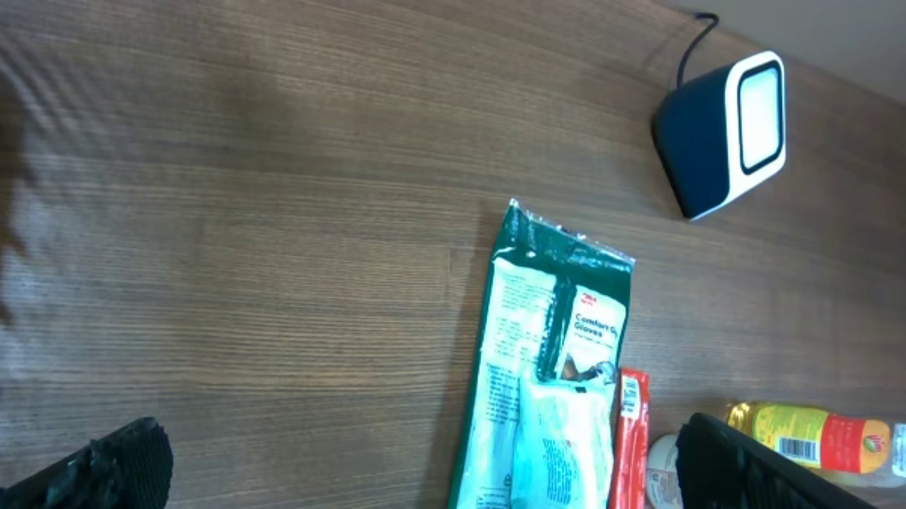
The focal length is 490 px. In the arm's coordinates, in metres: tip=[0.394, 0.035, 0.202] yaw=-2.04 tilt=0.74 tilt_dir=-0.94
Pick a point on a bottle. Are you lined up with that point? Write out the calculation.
Bottle: at (847, 446)
Going straight down, the gripper lands at: (283, 387)
Offset right in the picture ~ 0.401 m
Offset up in the picture ~ -0.042 m
Picture right, in the arm's axes = (cos(yaw), sin(yaw)) = (cos(-2.04), sin(-2.04)) = (-0.452, -0.892)
Picture up, in the arm's axes = (-sin(yaw), cos(yaw)) = (0.892, -0.452)
Move = offset right * picture right + offset up * picture up = 0.401 * (-0.452, -0.892) + (-0.042) * (0.892, -0.452) = (-0.219, -0.339) m
Goal = tip + move = (0.394, 0.035) + (-0.219, -0.339) = (0.175, -0.304) m
Distance to move = sqrt((-0.219)**2 + (-0.339)**2) = 0.404 m
Lined up (within 0.02 m)? 0.404 >= 0.02, so no
